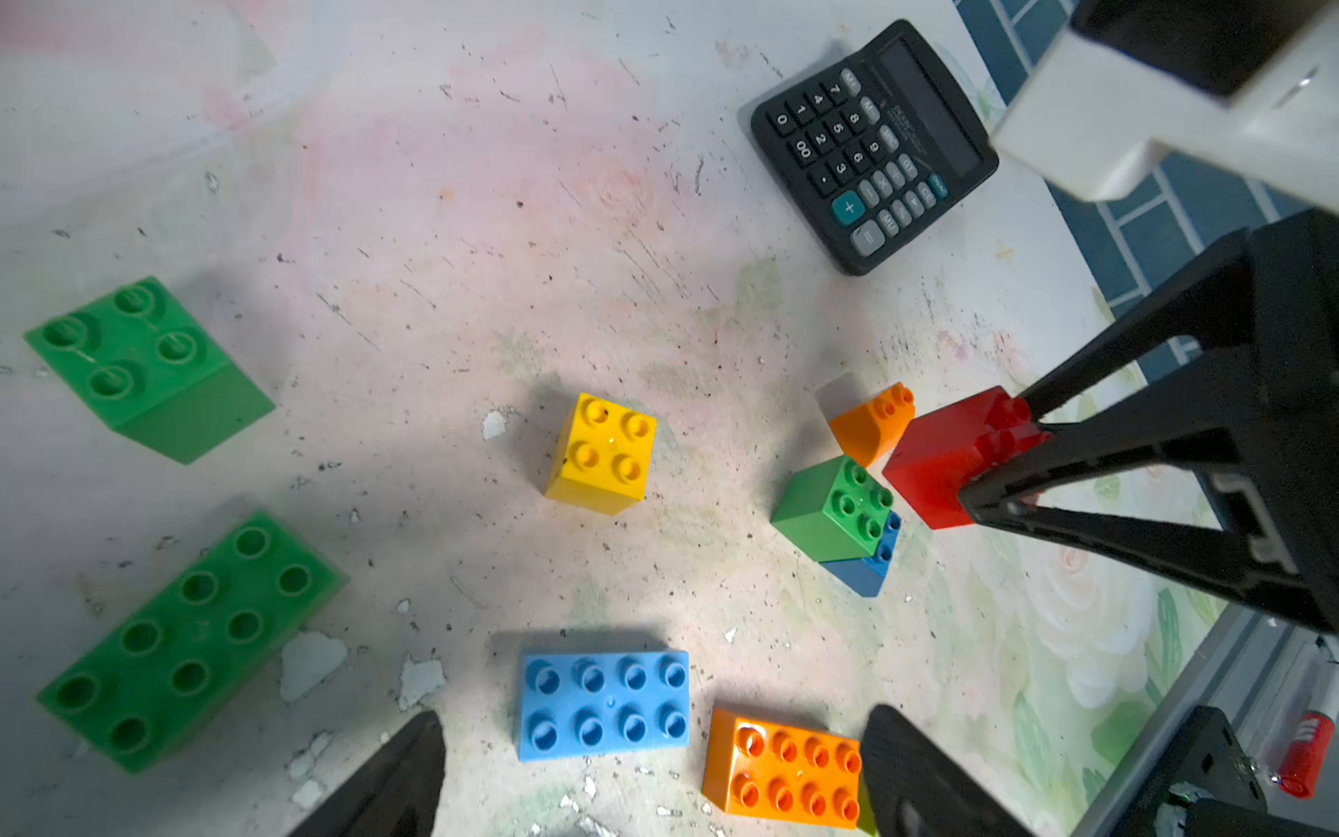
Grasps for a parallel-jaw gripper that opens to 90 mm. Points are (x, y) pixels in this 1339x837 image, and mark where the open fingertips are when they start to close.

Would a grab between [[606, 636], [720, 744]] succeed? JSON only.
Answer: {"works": false, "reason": "finger_hits_object"}

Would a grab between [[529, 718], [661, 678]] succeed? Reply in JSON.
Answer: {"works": false, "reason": "too_narrow"}

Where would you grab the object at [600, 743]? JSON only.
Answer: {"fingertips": [[596, 780], [602, 620]]}

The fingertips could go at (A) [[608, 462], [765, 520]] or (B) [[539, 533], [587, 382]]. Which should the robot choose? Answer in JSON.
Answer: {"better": "B", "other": "finger_hits_object"}

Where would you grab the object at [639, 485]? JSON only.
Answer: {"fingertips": [[529, 442], [653, 484]]}

